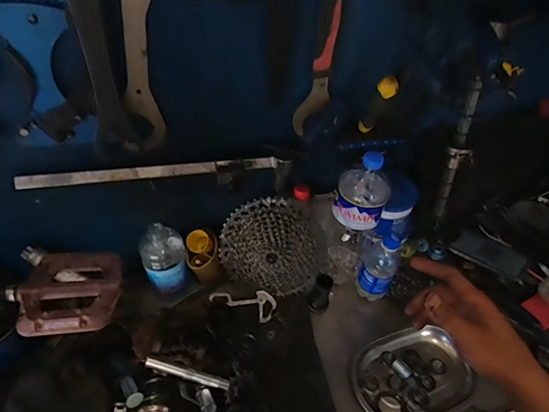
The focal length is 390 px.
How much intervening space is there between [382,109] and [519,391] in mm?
411

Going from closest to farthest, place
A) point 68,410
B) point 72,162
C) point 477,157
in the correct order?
1. point 68,410
2. point 72,162
3. point 477,157

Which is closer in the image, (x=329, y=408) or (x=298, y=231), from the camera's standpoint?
(x=329, y=408)

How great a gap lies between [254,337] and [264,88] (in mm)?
420

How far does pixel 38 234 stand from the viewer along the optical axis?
64.2 cm

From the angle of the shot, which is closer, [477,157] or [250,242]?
[250,242]

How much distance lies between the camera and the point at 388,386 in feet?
2.088

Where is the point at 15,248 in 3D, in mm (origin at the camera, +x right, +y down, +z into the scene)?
(-403, 66, 638)

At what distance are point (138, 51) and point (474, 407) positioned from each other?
0.724 m

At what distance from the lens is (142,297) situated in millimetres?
738

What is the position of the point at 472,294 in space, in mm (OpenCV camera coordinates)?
(218, 97, 414)

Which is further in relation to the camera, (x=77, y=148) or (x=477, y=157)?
(x=477, y=157)

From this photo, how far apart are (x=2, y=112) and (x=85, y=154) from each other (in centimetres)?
10.3

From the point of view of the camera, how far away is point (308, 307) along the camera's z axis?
2.428 feet

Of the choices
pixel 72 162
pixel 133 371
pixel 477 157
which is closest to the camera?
pixel 72 162

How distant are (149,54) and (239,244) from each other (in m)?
0.347

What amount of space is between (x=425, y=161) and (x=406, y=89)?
19.8 centimetres

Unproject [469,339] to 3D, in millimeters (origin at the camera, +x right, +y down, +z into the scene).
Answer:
(198, 136, 382)

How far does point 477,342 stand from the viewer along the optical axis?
0.380m

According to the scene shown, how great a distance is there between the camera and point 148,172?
603mm

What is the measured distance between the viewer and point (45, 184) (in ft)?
1.879

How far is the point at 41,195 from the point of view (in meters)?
0.614

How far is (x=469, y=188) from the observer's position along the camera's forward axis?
2.710 feet
